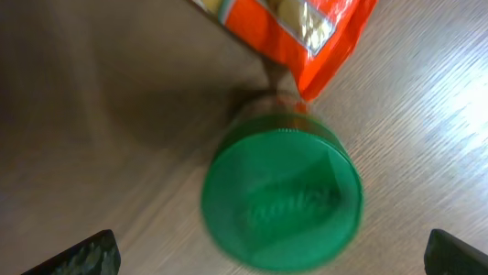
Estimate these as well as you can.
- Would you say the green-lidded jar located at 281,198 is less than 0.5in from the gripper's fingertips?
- No
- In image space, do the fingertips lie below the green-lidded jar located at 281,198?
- Yes
